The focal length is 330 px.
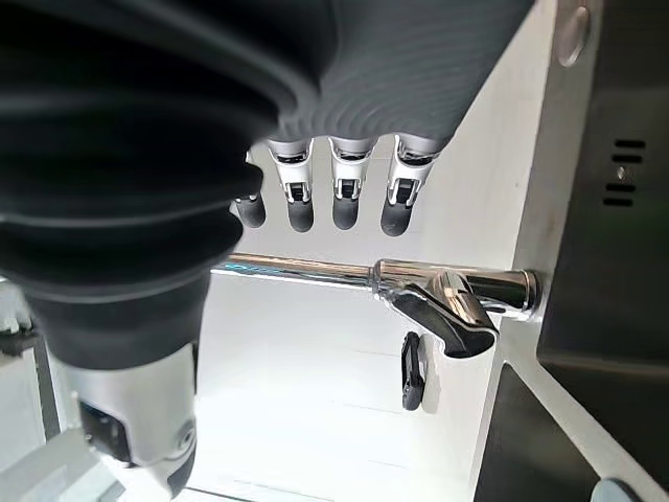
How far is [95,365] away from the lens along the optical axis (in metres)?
0.054

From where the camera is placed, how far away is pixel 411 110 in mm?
88

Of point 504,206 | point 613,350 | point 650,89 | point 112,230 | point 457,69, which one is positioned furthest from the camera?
point 504,206

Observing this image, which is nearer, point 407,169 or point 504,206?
point 407,169

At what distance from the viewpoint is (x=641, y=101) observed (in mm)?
214

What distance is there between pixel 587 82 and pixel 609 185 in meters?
0.072

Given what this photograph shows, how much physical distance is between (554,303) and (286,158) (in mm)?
236

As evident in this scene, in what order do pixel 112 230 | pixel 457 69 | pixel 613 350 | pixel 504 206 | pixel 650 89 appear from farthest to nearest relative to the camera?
pixel 504 206 > pixel 613 350 > pixel 650 89 > pixel 457 69 > pixel 112 230

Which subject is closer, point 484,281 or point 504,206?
point 484,281

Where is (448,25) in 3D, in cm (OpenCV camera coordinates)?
(2.4, -4.5, 6.2)

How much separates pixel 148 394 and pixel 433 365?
62.5 cm

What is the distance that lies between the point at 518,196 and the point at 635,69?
0.160m

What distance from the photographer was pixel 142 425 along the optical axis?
2.48 inches

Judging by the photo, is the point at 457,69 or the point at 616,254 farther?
the point at 616,254

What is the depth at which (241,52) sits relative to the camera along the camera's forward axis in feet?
0.176

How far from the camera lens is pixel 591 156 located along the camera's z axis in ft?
0.748

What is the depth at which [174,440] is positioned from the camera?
69mm

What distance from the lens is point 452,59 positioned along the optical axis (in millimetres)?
70

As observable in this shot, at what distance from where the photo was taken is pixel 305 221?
0.206 meters

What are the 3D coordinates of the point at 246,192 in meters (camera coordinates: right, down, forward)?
(-0.016, -0.016, 0.073)

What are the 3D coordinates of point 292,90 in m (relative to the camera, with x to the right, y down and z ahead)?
(-0.006, -0.037, 0.069)

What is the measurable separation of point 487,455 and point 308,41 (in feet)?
1.282

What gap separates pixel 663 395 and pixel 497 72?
1.390ft
